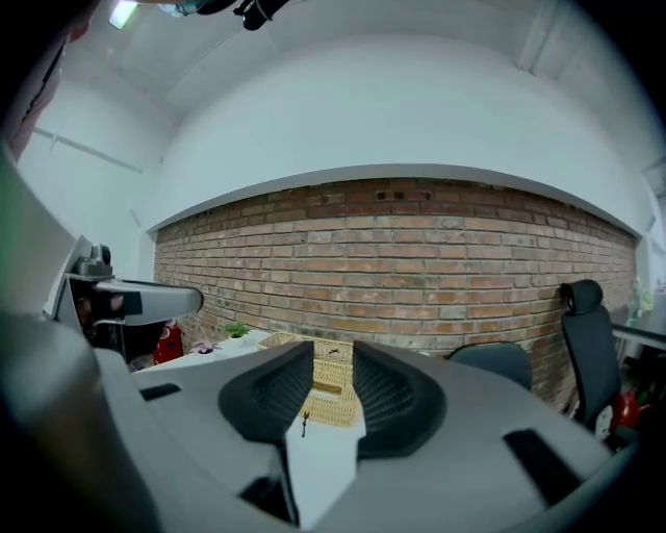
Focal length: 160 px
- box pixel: 331,390
